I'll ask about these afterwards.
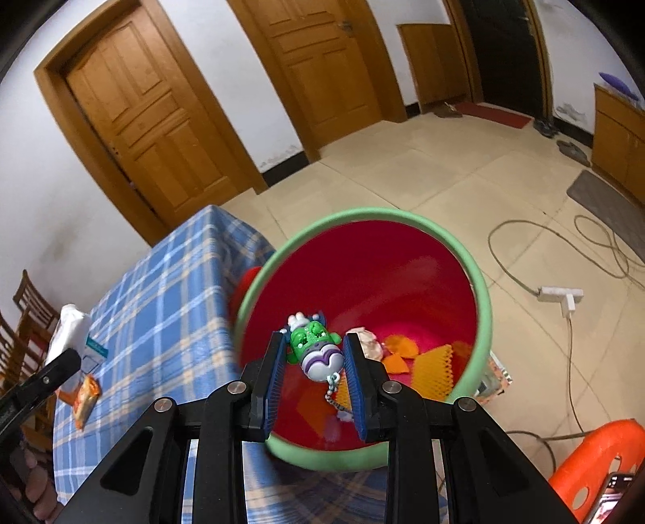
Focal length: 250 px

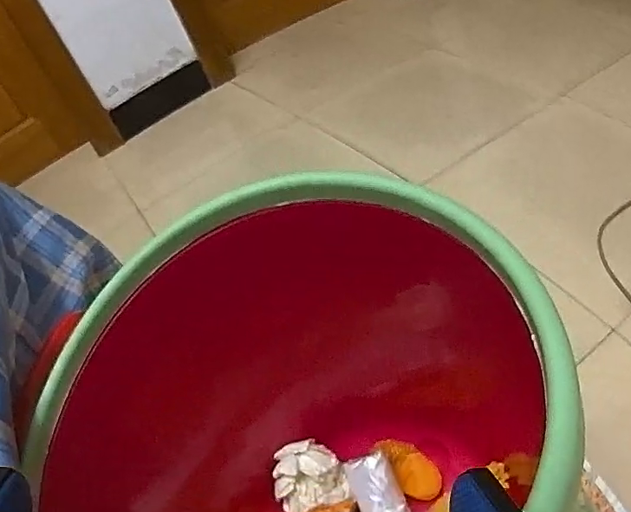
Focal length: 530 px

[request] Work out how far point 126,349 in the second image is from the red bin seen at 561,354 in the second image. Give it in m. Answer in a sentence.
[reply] Going straight from point 126,349 in the second image to the red bin seen at 561,354 in the second image covers 0.22 m.
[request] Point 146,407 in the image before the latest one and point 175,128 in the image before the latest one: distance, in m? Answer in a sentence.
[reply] Point 146,407 in the image before the latest one and point 175,128 in the image before the latest one are 1.85 m apart.
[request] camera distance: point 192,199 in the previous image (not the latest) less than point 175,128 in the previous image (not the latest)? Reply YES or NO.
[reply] NO.
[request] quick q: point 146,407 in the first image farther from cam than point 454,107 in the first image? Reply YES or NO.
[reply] NO.
